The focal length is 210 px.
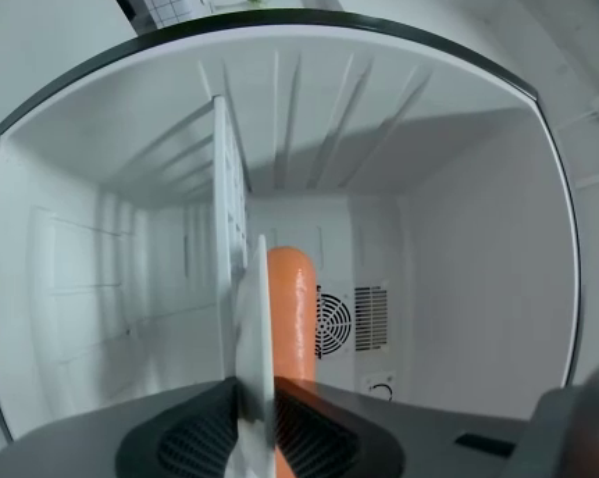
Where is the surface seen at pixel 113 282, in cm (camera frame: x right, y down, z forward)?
(-21.0, 4.4, 17.7)

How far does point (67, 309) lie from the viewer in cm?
10.8

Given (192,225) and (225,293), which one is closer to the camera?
(225,293)

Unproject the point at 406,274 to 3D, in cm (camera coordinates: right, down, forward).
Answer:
(14.8, 4.5, 28.0)

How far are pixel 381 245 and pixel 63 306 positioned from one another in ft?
1.20

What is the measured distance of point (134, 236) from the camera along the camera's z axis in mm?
226

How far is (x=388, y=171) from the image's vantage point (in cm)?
23.2

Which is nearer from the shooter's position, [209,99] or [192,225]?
[209,99]

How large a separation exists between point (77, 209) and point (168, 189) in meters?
0.10

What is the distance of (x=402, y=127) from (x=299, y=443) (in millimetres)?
214

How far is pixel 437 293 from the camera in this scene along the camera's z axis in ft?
0.74

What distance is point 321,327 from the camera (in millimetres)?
256

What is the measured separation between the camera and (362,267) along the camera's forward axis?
28.0cm

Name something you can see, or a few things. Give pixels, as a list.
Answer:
- plate [257, 336]
- fridge [464, 281]

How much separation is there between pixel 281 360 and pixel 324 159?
17.7 cm

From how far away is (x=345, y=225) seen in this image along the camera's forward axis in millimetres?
285

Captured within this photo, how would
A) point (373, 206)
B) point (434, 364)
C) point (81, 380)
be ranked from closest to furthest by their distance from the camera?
point (81, 380) → point (434, 364) → point (373, 206)

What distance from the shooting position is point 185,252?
0.821 feet
